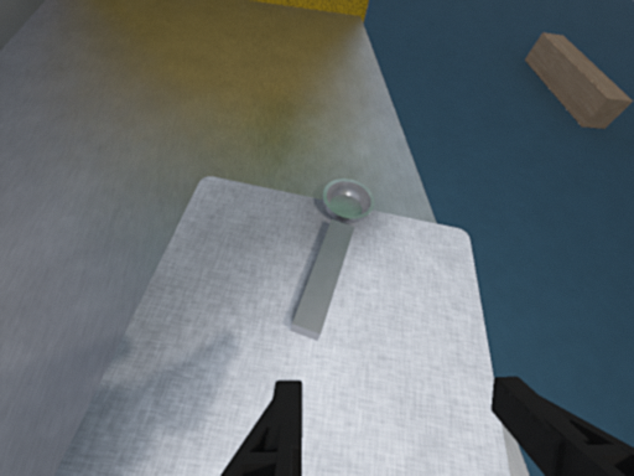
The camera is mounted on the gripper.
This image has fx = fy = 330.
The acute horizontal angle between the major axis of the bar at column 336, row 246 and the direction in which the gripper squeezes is 71 deg.
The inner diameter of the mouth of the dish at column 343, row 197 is 6 cm.
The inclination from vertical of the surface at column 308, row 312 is 90 deg.
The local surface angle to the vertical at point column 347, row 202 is 89 deg.
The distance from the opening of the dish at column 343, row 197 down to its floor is 2 cm.
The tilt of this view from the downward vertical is 36 deg.
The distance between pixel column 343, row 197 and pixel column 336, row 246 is 9 cm.
